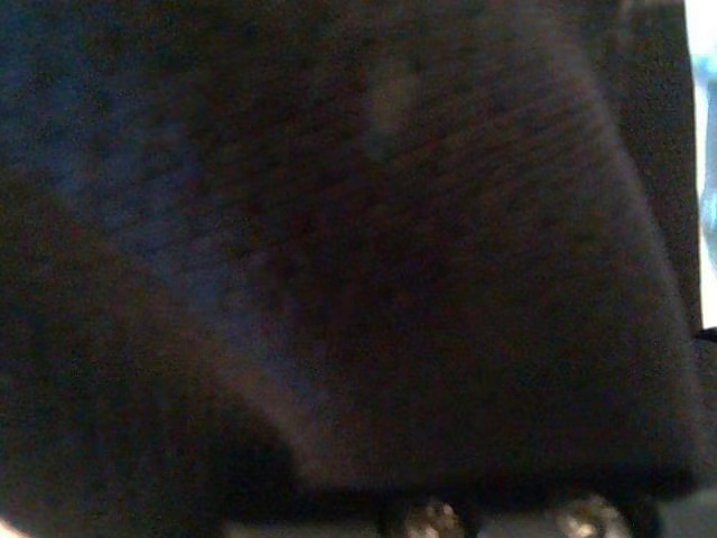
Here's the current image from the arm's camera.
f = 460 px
(1) point (438, 173) further than 10cm from cam
(Y/N)
Solution: N
(2) how far point (83, 210) from point (76, 220)
In centimetres, please. Digits only.
Solution: 0.2
(3) How far from the camera would you say point (76, 220) is (centimetres)? Digits only.
Solution: 6.3
(4) Distance of point (380, 202) from the lens (centimetres)? Digits only.
Solution: 6.7
(5) What's the camera's distance to point (372, 173) (centimetres)? Digits only.
Solution: 6.7
(6) Tell me the distance from the camera to point (83, 210). In centimetres, please. Digits only.
Solution: 6.3
